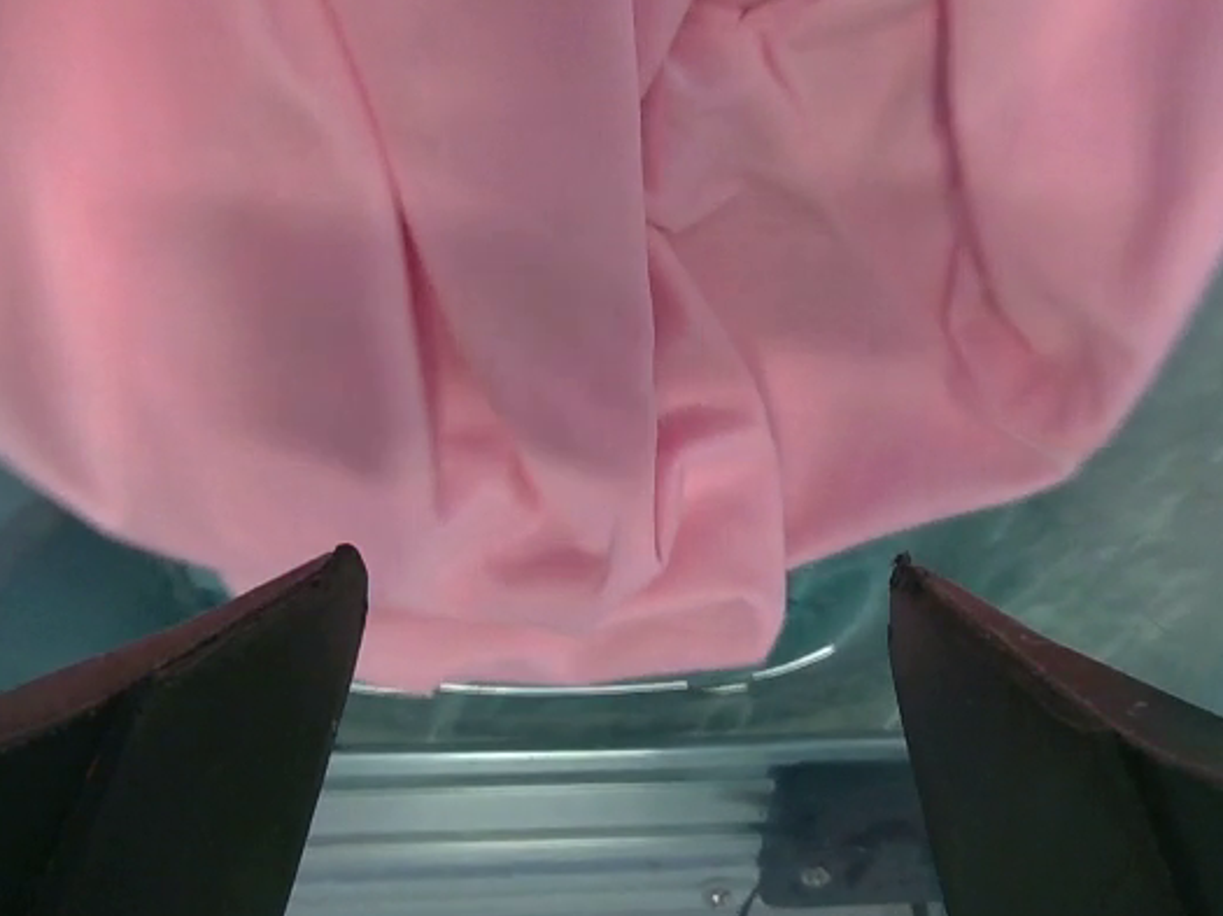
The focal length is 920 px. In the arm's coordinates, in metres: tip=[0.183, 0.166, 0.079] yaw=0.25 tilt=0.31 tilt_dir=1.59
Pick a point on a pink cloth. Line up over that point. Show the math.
Pink cloth: pixel (595, 262)
Spot straight below the gripper: (619, 465)
Gap right in the image ≈ -0.003 m
Gap up in the image ≈ 0.041 m
Image right, in the arm's axes = (cos(yaw), sin(yaw)) = (cos(0.25), sin(0.25)) = (0.969, 0.247)
Image up, in the arm's axes = (-sin(yaw), cos(yaw)) = (-0.247, 0.969)
Move = gap right · image right + gap up · image up = -0.003 · (0.969, 0.247) + 0.041 · (-0.247, 0.969) = (-0.013, 0.039) m
Target = tip + move = (0.183, 0.166) + (-0.013, 0.039) = (0.170, 0.205) m
Length of the move = √((-0.013)² + 0.039²) = 0.041 m
Already lined up (within 0.02 m)? 0.041 ≥ 0.02, so no
